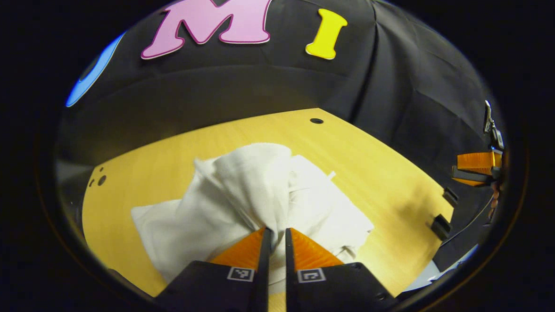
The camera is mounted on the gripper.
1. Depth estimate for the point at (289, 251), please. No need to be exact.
Approx. 3 inches
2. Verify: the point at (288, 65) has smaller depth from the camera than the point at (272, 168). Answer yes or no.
No
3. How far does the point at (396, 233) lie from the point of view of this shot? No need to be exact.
Approx. 7 inches
